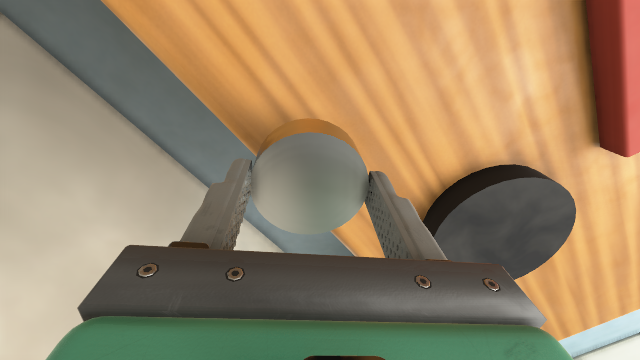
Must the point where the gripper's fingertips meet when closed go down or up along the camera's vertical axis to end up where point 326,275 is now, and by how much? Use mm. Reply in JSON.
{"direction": "down", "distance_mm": 26}

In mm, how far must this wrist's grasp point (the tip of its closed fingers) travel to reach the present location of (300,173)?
12

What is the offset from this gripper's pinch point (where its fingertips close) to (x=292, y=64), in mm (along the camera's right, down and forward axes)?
(-14, -83, 30)

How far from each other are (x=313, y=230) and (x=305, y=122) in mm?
69

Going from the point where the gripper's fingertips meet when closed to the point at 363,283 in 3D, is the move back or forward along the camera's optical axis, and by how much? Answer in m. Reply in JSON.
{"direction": "back", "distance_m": 0.093}

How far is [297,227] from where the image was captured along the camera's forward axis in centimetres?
17.3

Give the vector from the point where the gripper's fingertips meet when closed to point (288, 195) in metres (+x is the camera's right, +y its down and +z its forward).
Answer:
(-0.013, 0.010, -0.004)

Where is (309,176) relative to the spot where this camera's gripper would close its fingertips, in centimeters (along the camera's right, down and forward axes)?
(0.0, -0.2, -0.9)

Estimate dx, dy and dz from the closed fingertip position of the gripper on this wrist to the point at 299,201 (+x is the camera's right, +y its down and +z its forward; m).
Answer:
(-0.007, 0.013, -0.001)

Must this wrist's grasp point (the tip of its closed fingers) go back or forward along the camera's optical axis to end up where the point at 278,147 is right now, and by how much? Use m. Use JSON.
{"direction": "back", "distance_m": 0.019}

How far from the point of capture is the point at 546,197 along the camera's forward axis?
237mm

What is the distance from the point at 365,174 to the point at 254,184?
0.065 metres

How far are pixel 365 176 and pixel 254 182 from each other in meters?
0.064

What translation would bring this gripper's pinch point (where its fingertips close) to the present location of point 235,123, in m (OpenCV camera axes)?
(-0.061, -0.044, 0.049)

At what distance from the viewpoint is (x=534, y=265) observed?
0.918 ft

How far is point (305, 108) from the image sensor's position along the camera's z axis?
0.690 feet

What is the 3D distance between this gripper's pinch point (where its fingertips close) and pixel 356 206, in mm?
33

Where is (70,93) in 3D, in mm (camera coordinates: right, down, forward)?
(-737, -255, 798)

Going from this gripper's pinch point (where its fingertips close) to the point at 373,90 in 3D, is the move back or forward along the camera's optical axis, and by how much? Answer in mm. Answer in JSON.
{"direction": "forward", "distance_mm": 42}

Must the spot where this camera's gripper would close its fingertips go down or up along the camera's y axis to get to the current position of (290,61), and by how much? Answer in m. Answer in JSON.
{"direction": "up", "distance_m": 0.084}
